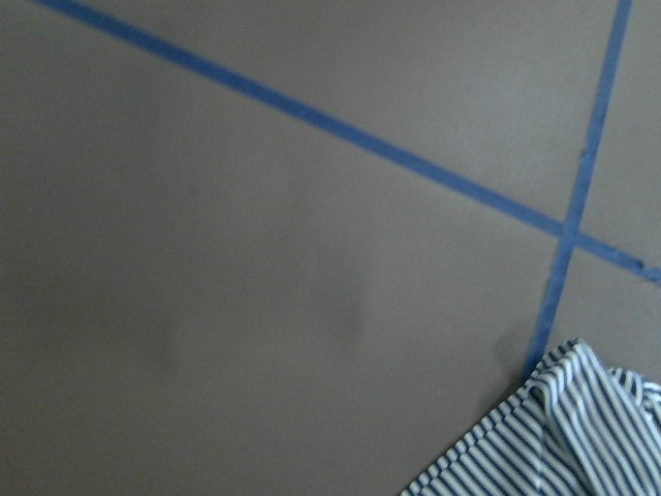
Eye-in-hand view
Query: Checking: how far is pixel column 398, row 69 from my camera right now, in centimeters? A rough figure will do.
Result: approximately 28 centimeters
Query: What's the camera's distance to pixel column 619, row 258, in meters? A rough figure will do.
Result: approximately 0.29 meters
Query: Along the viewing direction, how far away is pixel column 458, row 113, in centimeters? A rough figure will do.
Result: approximately 28 centimeters
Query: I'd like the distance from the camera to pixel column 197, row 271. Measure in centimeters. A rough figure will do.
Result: approximately 24 centimeters
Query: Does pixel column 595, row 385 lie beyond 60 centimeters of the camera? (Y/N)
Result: N
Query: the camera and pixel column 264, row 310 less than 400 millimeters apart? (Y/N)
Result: Y
